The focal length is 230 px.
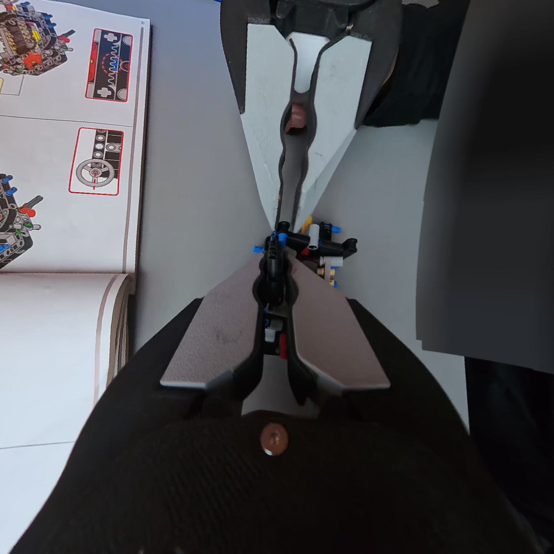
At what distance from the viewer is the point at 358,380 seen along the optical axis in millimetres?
65

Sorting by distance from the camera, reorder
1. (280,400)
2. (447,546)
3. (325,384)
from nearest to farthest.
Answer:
(447,546), (325,384), (280,400)

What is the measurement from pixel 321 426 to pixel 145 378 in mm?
49

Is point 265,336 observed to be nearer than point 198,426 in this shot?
No

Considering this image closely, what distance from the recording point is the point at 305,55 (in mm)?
137

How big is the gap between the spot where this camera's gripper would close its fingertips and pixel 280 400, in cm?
10.3

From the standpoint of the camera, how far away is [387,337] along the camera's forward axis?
3.09 inches

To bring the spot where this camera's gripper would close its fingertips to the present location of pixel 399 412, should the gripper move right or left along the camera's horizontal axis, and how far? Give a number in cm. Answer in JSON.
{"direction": "right", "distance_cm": 3.1}

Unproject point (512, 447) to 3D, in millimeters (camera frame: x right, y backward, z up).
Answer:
(229, -226, -165)

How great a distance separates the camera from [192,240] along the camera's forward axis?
181mm

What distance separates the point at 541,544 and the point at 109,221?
592 mm

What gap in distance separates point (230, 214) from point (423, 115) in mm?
266

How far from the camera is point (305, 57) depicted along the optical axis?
137mm

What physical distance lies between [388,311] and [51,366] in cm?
22.9

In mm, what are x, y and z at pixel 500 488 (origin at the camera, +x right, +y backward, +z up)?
(256, -266, -242)

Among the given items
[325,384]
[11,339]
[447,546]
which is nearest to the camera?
[447,546]

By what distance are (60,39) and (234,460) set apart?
337 mm

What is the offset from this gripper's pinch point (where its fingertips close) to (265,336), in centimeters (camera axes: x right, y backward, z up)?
(-0.7, 0.1, -5.4)

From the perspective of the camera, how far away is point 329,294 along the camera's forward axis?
0.322 ft

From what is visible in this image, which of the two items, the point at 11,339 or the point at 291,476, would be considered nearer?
the point at 291,476

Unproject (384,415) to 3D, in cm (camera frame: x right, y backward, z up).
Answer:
(2.7, -5.8, -3.4)

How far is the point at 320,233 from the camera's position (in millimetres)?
179

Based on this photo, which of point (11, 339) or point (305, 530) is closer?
point (305, 530)

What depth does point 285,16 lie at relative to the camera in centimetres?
11.7

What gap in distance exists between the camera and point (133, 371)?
0.221 ft

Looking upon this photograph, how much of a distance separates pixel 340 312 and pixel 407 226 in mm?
185
